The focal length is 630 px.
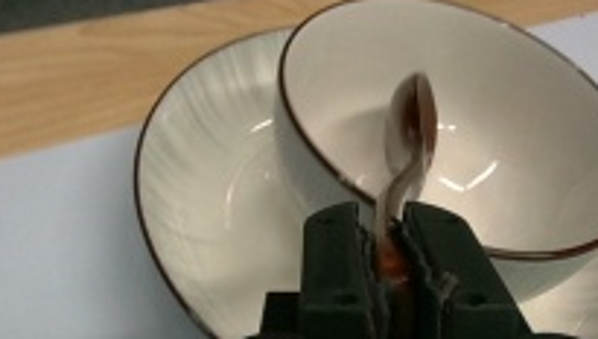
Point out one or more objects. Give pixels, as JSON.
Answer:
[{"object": "small spoon", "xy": [406, 162]}]

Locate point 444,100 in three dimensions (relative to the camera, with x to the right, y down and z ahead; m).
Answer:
(0.054, -0.025, 0.235)

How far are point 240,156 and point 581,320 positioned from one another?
5.36 inches

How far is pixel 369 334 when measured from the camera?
0.258 ft

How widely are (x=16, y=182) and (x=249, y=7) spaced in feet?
0.600

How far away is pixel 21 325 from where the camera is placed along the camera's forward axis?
7.62 inches

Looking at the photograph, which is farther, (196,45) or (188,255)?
(196,45)

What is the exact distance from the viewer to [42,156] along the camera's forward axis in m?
0.242

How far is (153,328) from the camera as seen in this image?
201mm

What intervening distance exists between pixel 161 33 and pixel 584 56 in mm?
237

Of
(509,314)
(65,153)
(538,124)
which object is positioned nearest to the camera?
(509,314)

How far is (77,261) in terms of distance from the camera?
0.213 metres

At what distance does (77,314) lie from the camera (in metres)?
0.199

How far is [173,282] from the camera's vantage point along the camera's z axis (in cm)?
17.9

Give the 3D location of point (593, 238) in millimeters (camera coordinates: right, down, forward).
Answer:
(85, 20, 178)

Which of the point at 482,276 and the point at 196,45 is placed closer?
the point at 482,276

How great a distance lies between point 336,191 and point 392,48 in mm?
84

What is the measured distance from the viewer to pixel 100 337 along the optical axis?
19.6 cm
